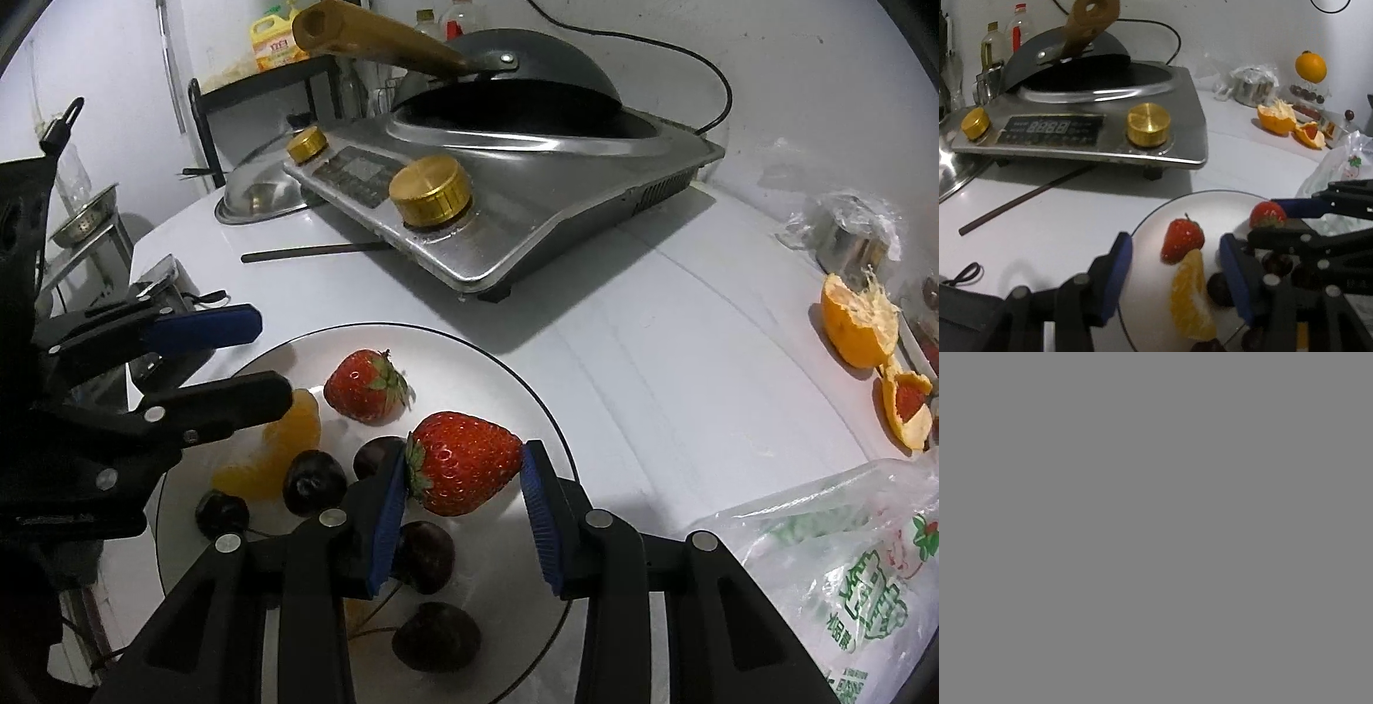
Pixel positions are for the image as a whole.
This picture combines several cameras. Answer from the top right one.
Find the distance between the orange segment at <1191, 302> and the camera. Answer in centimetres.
11.7 cm

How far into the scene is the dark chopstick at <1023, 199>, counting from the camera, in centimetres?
21.7 cm

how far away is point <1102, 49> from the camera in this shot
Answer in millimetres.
325 mm

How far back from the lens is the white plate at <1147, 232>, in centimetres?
16.5 cm

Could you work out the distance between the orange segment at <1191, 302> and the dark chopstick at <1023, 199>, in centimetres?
21.0 cm

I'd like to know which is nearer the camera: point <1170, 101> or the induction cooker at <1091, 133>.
the induction cooker at <1091, 133>

